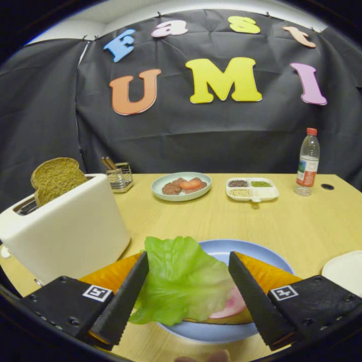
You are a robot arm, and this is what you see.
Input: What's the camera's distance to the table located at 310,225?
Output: Approximately 10.7in.
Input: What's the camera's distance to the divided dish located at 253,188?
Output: Approximately 19.0in.
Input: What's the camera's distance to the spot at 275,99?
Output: Approximately 23.5in.
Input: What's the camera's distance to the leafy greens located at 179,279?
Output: Approximately 4.6in.
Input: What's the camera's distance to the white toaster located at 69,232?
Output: Approximately 6.4in.
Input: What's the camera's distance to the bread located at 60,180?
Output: Approximately 7.6in.
